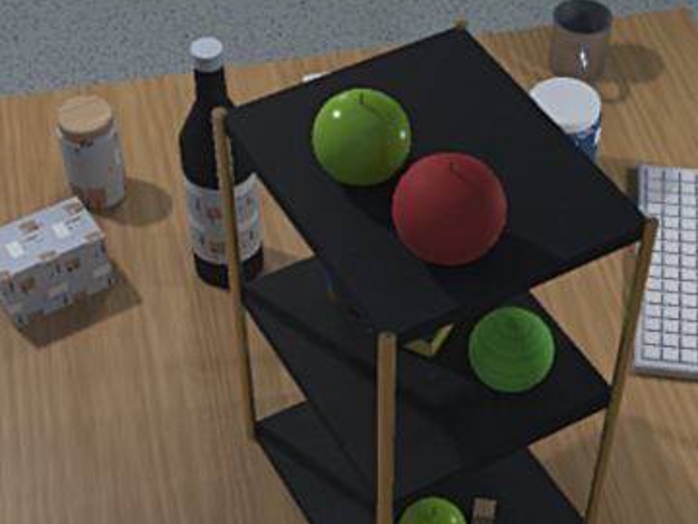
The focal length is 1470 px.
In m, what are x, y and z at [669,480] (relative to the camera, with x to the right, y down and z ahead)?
(0.312, 0.212, 1.423)

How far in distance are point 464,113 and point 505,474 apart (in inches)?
16.38

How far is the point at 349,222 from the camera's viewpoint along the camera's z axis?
3.520ft

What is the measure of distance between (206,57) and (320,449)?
0.39m

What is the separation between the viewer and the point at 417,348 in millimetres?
1246

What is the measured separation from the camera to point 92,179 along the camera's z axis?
164.0 centimetres

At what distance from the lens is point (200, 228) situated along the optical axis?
153.7 cm

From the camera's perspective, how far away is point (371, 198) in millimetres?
1089

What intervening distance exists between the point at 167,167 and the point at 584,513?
0.65m

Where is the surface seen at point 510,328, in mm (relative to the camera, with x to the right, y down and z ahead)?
(130, 54, 1179)

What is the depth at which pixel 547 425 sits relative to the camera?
3.931 feet

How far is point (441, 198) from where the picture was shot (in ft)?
3.26

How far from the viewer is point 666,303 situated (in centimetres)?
155.4

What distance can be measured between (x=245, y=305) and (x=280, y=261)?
0.32 m

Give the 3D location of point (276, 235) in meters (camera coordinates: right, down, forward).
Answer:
(-0.081, -0.029, 1.650)

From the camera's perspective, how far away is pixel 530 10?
2907mm
